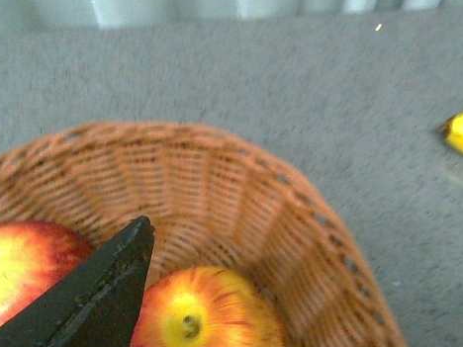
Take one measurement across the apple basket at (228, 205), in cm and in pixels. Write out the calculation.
Real size ≈ 21.0 cm
Opposite edges: (9, 151), (385, 301)
Size in pixels = √((385 − 9)² + (301 − 151)²) = 405 px
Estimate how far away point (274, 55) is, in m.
0.39
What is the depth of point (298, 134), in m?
0.32
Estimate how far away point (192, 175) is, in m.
0.24
